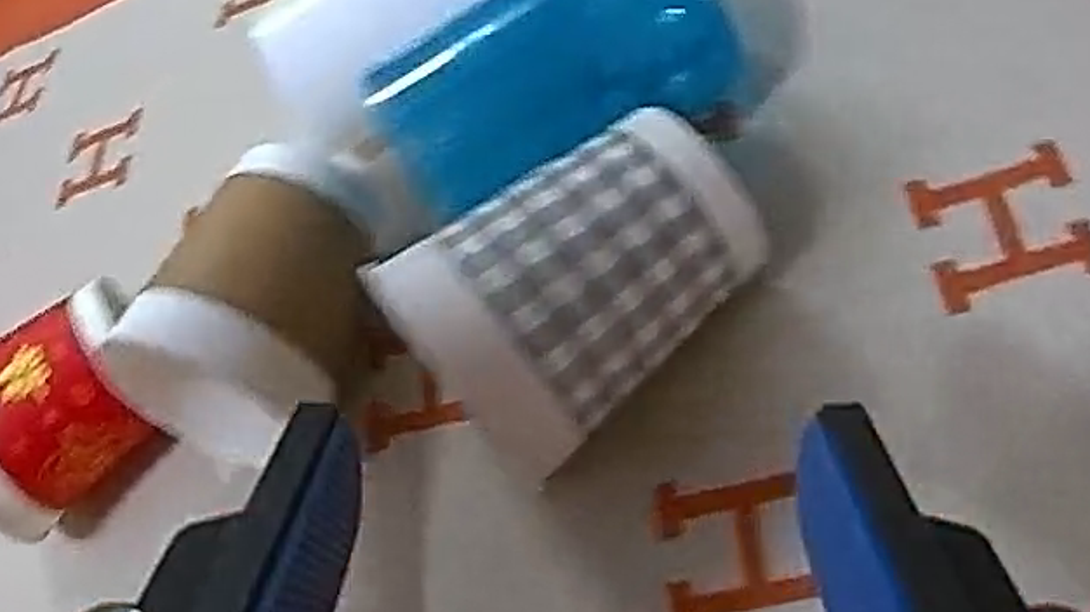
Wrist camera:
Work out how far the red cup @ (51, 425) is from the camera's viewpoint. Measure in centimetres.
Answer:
30.4cm.
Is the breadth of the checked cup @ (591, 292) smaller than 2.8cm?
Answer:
No.
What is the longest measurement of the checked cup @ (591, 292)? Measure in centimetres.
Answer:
8.8cm.
